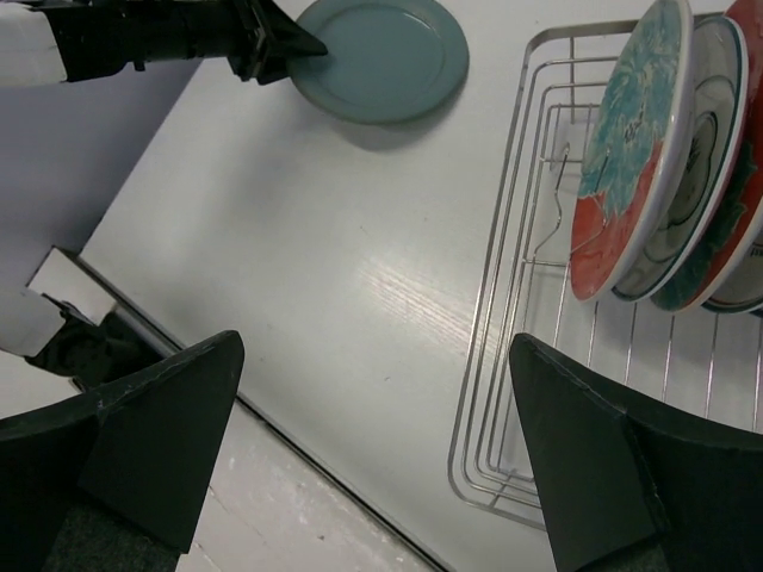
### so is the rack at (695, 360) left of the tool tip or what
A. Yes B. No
B. No

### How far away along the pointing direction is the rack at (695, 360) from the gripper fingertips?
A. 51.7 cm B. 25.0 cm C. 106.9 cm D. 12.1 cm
D. 12.1 cm

